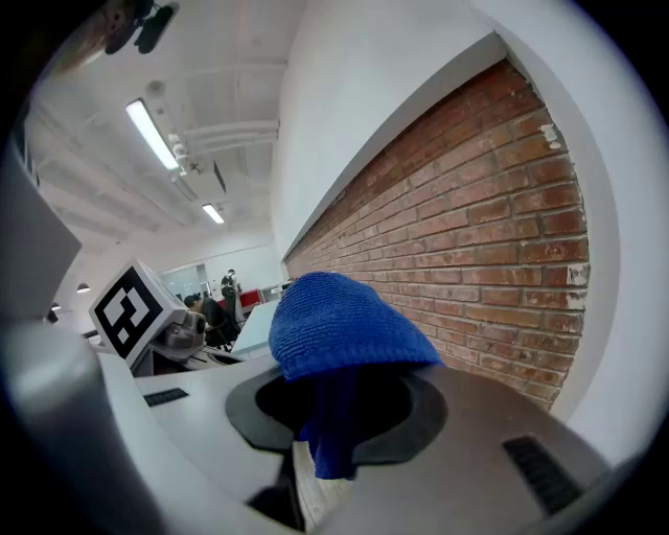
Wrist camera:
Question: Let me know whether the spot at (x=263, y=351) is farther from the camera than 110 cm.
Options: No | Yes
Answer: No

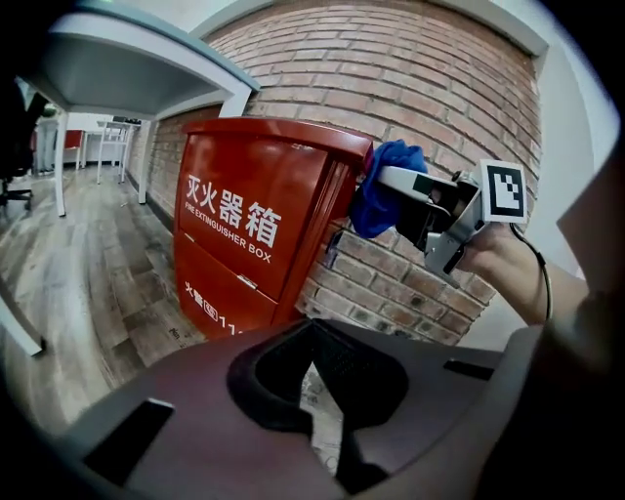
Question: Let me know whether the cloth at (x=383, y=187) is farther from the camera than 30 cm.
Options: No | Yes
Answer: No

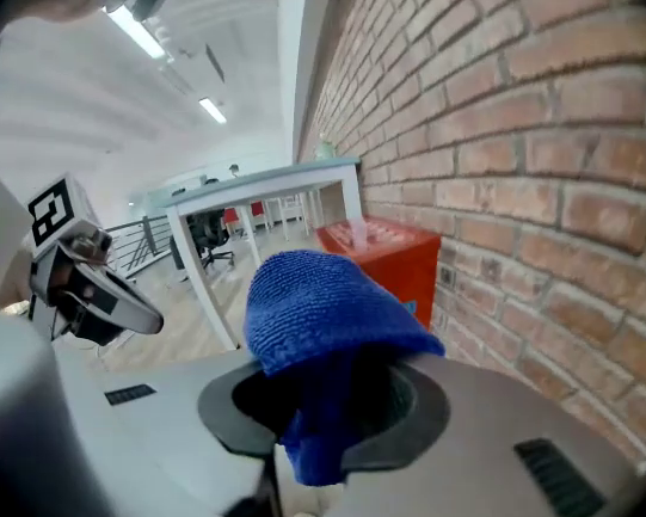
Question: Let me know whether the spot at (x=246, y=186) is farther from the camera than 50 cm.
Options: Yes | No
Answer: Yes

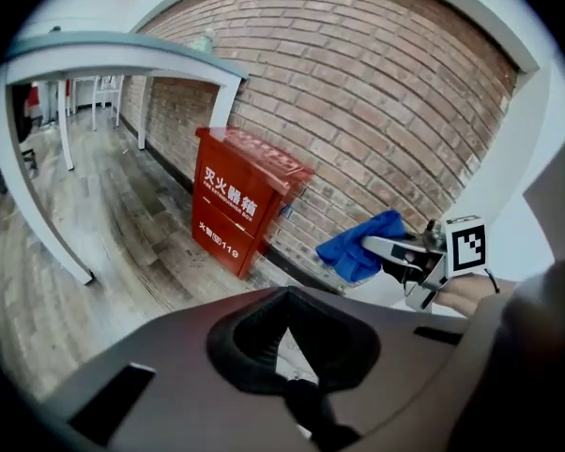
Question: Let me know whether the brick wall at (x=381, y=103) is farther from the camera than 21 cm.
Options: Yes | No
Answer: Yes

